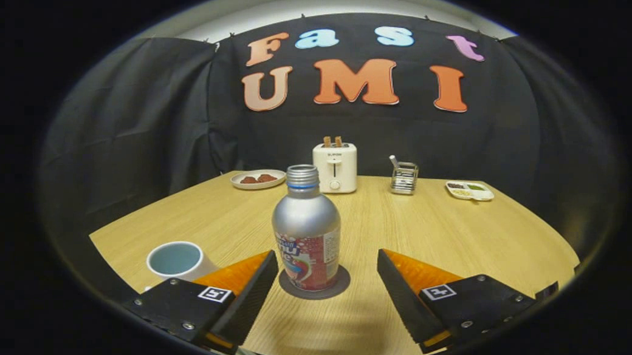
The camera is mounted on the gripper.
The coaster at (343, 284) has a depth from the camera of 224 mm.
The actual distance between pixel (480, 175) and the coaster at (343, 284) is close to 848 mm.
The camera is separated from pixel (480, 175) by 648 mm.
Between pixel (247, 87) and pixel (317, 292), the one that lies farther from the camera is pixel (247, 87).
